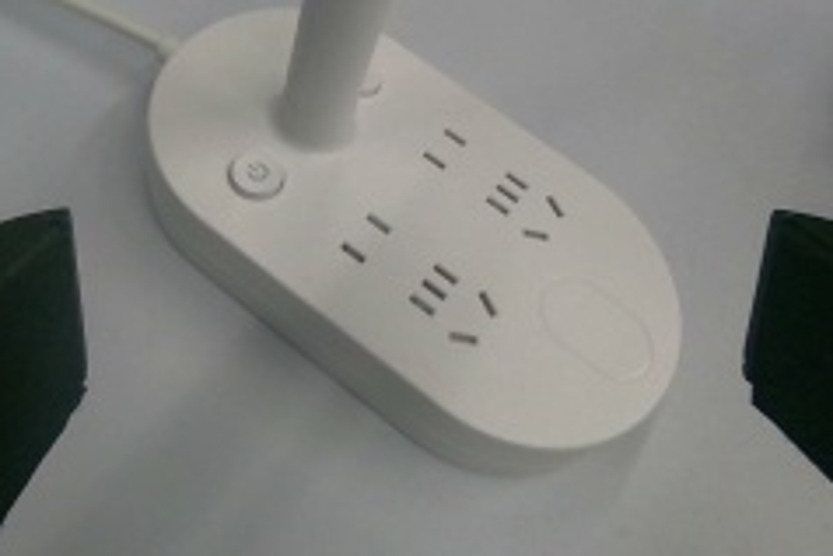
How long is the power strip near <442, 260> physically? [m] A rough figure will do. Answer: About 0.18 meters.
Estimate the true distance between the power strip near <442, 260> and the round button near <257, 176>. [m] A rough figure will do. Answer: About 0.06 meters.
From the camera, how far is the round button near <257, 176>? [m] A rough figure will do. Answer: About 0.22 meters.
